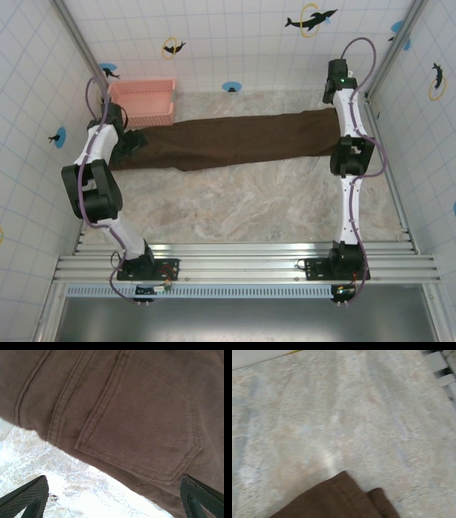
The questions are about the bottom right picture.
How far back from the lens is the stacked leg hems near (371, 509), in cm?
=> 18.8
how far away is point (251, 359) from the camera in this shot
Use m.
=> 0.221
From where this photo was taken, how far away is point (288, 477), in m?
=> 0.197
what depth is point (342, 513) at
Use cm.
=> 18.6
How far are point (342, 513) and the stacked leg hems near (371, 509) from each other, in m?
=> 0.023
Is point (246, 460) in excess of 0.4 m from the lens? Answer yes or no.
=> No.
